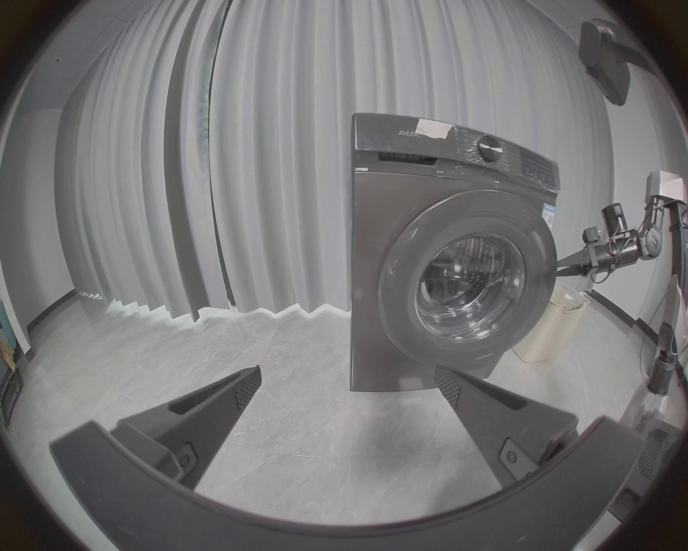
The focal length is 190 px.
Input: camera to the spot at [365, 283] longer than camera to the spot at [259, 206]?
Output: no
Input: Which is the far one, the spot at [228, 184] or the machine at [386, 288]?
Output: the spot at [228, 184]
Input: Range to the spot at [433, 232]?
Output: 0.377 m
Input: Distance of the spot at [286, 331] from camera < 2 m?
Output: yes
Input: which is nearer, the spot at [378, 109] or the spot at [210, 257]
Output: the spot at [378, 109]
